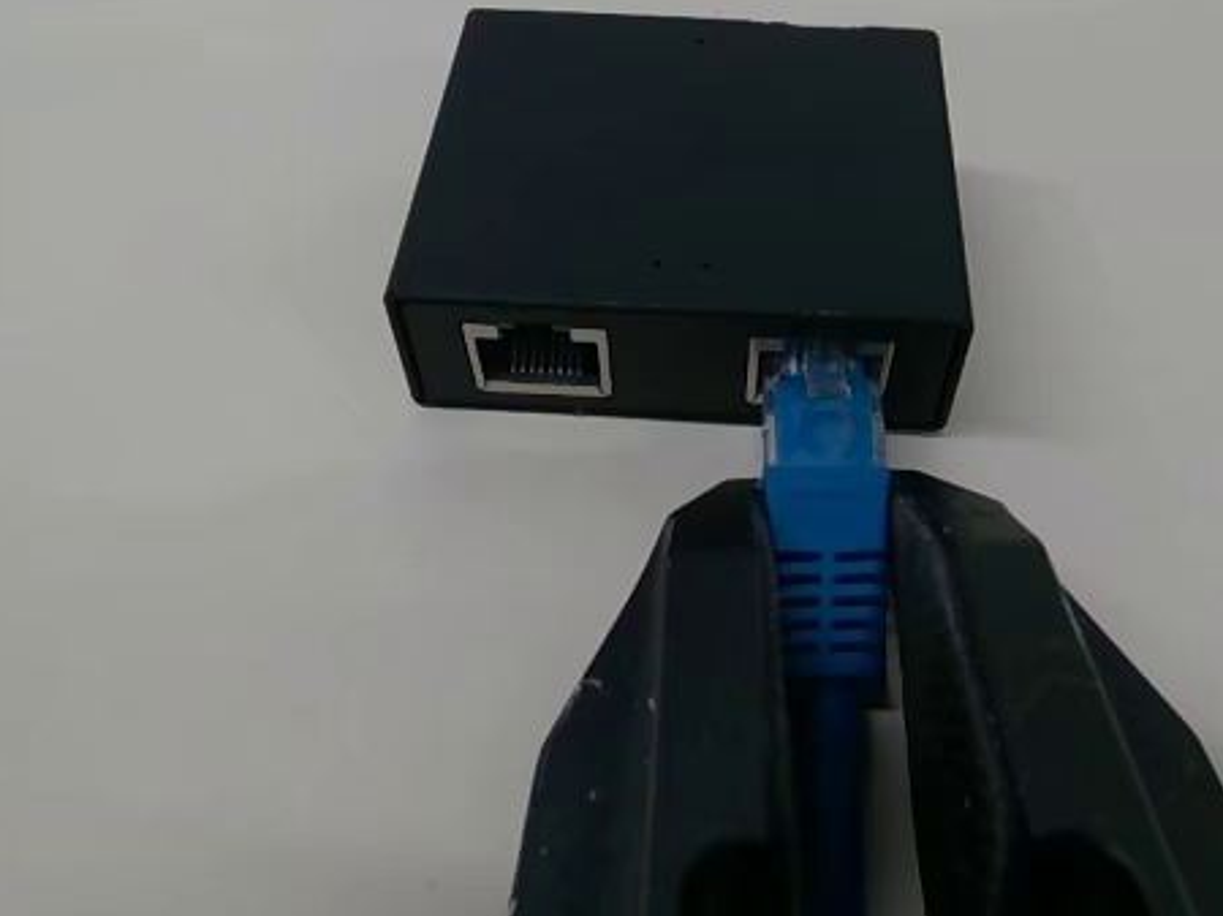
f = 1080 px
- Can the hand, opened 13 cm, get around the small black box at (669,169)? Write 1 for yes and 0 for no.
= 1
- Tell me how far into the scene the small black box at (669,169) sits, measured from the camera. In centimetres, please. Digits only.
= 11.0
